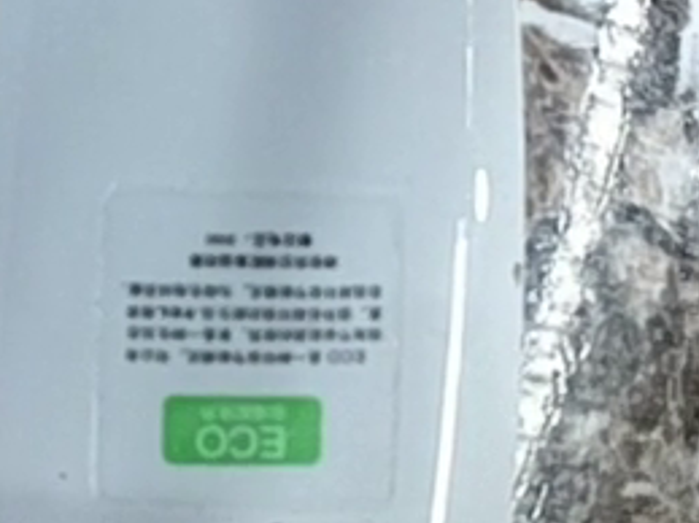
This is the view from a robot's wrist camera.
Operator: Estimate the distance from the camera to the surface at (79, 378). Report lengths in m. No need to be exact. Format: JSON
Robot: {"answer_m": 0.08}
Operator: What's the range from the camera to the surface at (144, 467) in m? No need to be exact. Format: JSON
Robot: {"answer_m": 0.08}
Operator: Guess how far the surface at (276, 281) is from the lens. Report lengths in m. No need to be exact. Format: JSON
Robot: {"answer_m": 0.09}
Operator: What's the camera's distance to the surface at (60, 513) in m? No need to be exact. Format: JSON
Robot: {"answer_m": 0.08}
Operator: Tell me if the surface at (476, 300) is beyond 0.07 metres from the camera. Format: JSON
Robot: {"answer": true}
Operator: Tell me the distance between the camera and the surface at (125, 128). Report lengths in m. No need to be exact. Format: JSON
Robot: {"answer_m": 0.08}
Operator: Estimate the real-world distance between the surface at (125, 128) and the surface at (476, 300). Report lengths in m. No need to be exact. Format: JSON
Robot: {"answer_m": 0.04}
Operator: Guess how far the surface at (454, 384) is from the lens. Report lengths in m. No need to be exact. Format: JSON
Robot: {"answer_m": 0.09}
